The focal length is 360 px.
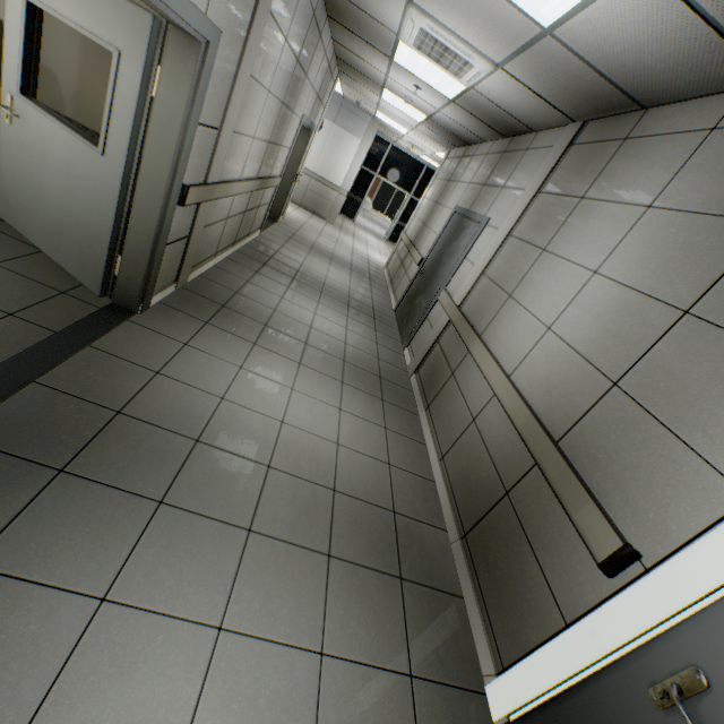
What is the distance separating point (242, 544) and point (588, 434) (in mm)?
2043

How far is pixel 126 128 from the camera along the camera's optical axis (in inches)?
99.3

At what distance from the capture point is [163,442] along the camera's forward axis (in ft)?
7.40

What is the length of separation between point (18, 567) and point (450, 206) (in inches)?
280

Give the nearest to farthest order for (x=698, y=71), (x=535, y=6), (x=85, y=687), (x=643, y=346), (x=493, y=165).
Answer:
1. (x=85, y=687)
2. (x=643, y=346)
3. (x=698, y=71)
4. (x=535, y=6)
5. (x=493, y=165)

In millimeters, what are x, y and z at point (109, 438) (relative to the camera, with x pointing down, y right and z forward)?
(444, -1471, 2105)

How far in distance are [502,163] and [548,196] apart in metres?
1.95

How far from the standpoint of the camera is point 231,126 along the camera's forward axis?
3289 mm

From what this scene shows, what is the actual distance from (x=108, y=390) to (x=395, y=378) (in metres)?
3.12

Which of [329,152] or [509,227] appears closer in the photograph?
[509,227]

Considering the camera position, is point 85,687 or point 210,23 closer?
point 85,687

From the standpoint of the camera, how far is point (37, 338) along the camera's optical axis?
2439 mm

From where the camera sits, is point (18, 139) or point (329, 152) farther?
point (329, 152)

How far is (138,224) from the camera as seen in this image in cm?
280

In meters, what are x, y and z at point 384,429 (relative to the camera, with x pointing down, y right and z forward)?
(0.67, 0.22, 3.58)

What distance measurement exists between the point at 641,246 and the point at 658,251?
0.15 meters

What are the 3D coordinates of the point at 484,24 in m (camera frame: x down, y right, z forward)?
(-2.73, 0.99, 2.93)

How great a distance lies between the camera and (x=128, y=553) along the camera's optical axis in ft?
5.53

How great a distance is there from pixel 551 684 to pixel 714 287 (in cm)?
206

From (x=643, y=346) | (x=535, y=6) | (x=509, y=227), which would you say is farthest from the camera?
(x=509, y=227)

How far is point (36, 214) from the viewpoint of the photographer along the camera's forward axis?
3111 millimetres

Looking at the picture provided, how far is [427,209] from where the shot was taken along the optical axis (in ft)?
27.6

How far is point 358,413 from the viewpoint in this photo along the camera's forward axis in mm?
3588
